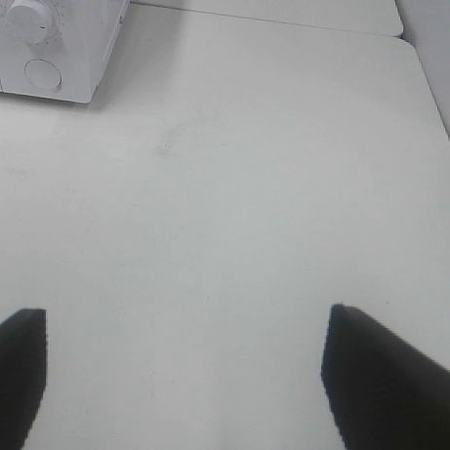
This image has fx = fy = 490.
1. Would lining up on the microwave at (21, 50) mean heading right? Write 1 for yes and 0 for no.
0
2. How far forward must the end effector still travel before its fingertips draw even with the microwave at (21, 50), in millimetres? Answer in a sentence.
To be level with the microwave at (21, 50), the gripper must still advance 396 millimetres.
